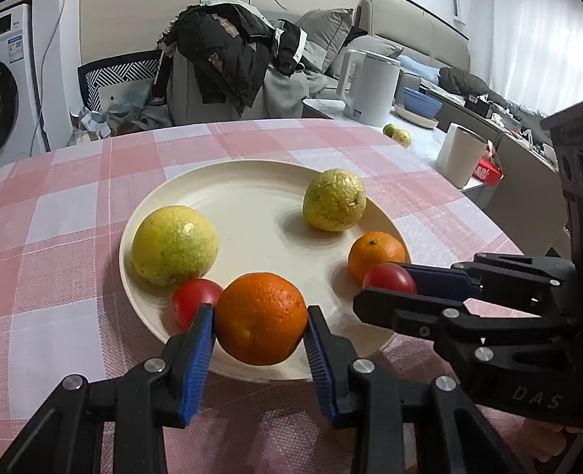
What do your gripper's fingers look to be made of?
They look to be made of black plastic.

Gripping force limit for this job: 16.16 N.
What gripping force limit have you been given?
The gripping force limit is 16.16 N.

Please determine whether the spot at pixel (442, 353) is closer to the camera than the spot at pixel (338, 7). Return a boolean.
true

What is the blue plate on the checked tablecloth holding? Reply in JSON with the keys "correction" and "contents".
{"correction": "the plate is cream, not blue", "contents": "round fruit"}

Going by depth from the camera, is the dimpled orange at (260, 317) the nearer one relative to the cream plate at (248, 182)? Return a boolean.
true

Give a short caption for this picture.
Gripper holding an orange over a fruit dish

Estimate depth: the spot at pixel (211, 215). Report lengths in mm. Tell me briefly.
About 215 mm.

